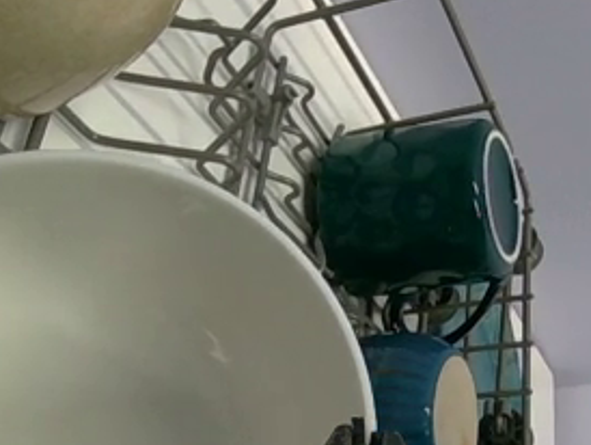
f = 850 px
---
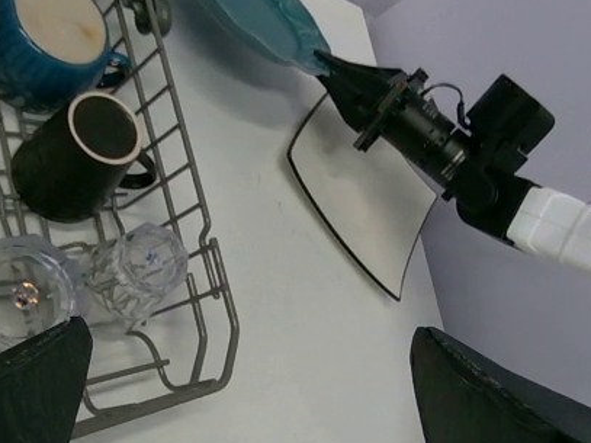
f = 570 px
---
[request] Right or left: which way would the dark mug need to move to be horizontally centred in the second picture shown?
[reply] right
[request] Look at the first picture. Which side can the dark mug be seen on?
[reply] right
